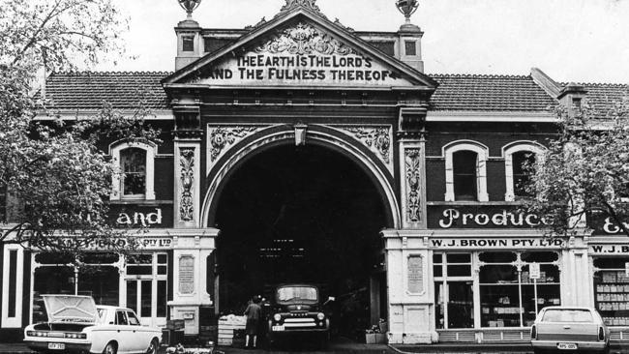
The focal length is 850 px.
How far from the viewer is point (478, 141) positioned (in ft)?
94.5

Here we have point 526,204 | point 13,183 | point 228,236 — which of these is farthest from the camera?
point 228,236

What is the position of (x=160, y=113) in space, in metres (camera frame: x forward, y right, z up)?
(27.53, -5.03, 2.06)

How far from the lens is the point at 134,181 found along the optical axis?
91.8ft

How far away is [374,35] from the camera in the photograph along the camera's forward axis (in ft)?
94.6

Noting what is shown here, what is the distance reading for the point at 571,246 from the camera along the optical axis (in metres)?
28.4

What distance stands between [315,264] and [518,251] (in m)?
10.5

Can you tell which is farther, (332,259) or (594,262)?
(332,259)

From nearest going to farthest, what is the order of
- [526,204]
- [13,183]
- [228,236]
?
[13,183] → [526,204] → [228,236]

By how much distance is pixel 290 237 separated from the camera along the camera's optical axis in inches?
1419

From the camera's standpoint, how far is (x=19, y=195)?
20.2 metres

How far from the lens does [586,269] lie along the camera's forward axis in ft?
93.0

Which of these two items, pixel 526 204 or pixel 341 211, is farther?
pixel 341 211

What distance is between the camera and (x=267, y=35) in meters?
28.0

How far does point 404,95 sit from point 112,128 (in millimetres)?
10150

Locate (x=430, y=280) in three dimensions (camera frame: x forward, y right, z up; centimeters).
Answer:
(2780, 380, -339)

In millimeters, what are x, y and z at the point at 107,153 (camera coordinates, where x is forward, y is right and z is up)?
(27750, -6781, 778)

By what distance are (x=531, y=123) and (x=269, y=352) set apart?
469 inches

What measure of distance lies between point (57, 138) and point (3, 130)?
191 centimetres

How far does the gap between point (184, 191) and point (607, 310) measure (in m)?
14.7

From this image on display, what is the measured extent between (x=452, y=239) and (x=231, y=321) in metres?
7.76

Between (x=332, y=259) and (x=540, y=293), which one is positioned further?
(x=332, y=259)

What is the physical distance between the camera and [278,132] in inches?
1100
